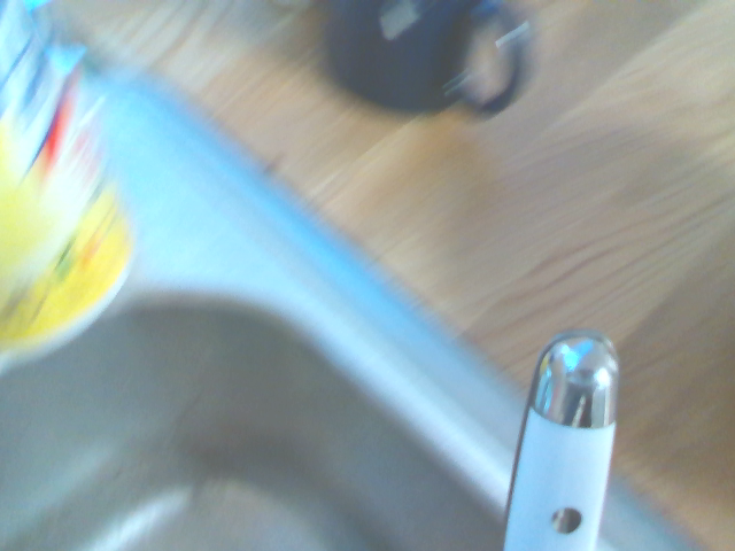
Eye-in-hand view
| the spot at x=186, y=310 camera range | 34 centimetres. |
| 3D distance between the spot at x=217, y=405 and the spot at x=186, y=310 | 6 centimetres. |
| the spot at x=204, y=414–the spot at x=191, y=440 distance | 2 centimetres. |
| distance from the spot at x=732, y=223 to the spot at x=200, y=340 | 31 centimetres. |
